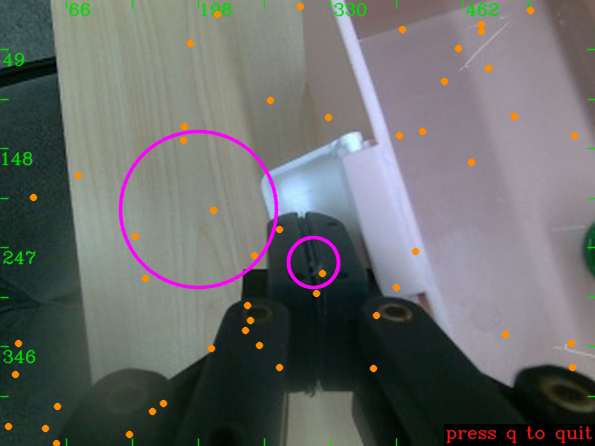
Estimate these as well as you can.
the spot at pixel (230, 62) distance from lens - 226 millimetres
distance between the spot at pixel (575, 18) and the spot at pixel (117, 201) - 256 millimetres
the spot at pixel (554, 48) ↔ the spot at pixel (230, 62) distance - 166 millimetres
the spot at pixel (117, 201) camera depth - 221 millimetres
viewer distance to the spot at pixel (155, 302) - 215 millimetres
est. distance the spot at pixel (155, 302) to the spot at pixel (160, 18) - 162 millimetres
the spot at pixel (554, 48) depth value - 215 millimetres
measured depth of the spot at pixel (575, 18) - 215 millimetres
